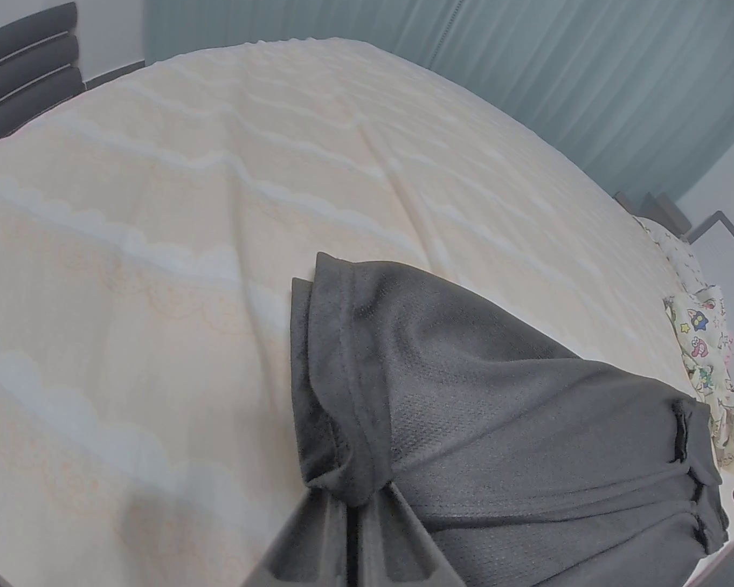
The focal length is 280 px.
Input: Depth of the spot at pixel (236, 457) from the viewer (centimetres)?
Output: I'd say 7.5 centimetres.
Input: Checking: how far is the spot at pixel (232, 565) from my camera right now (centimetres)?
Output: It's 5.4 centimetres away.
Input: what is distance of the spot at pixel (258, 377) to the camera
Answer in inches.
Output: It's 3.7 inches away.
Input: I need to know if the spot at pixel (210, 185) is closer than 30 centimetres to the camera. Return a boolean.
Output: True
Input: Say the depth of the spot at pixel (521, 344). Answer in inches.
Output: Roughly 5.8 inches from the viewpoint.
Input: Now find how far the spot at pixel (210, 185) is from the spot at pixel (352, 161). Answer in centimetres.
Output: It's about 11.6 centimetres.
